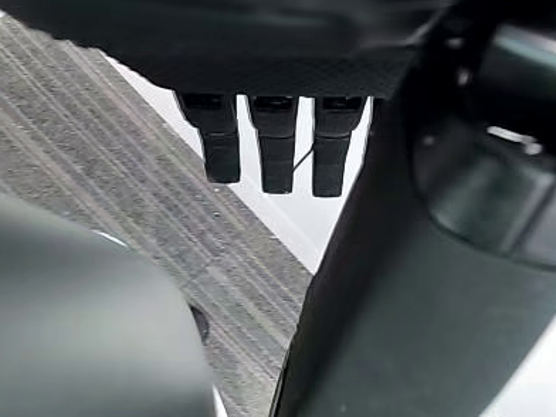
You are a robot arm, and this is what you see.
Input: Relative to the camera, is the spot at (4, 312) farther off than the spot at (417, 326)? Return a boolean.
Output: True
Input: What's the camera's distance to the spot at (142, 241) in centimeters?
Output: Roughly 61.3 centimetres.
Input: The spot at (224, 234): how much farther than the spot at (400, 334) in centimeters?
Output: Roughly 58.0 centimetres.
